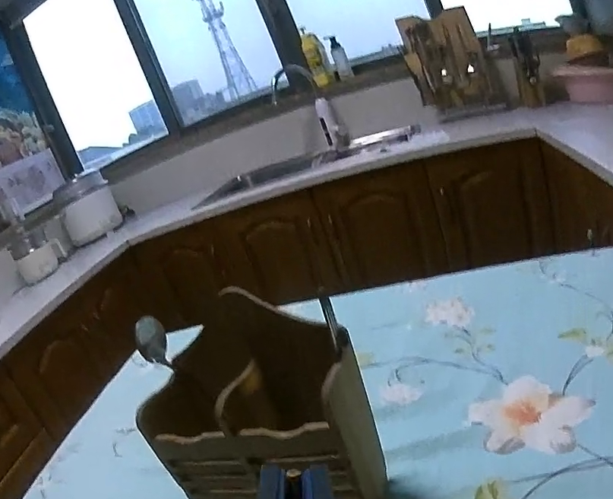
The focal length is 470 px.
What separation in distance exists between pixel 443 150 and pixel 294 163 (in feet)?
2.366

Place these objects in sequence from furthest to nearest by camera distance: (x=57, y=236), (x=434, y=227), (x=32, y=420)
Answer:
(x=57, y=236) > (x=434, y=227) > (x=32, y=420)

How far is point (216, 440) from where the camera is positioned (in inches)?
10.69

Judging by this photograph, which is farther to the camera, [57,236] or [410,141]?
[57,236]

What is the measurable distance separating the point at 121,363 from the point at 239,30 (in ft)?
5.910

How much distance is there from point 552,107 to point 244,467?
64.00 inches

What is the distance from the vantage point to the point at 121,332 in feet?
5.438

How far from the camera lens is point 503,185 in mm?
1363

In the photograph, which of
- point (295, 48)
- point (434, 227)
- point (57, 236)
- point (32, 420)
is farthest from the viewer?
point (295, 48)

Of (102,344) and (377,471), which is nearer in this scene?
(377,471)

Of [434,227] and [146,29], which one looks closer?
[434,227]

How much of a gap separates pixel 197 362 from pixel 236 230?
4.511 feet

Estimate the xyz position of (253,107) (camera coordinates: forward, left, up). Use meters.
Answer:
(2.267, 0.255, 0.719)

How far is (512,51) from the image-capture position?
1697mm

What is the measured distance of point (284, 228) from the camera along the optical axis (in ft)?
5.375

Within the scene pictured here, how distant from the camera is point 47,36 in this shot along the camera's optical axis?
236.8 cm

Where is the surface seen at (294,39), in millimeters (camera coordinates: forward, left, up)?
(2312, 53, 1128)

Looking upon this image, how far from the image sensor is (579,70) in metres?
1.417

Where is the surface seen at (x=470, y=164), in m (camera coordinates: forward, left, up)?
(1.372, -0.500, 0.278)

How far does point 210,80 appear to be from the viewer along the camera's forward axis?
96.20 inches

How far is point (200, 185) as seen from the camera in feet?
7.899

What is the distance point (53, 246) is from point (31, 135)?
94.0 cm

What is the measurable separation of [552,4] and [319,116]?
1.433m
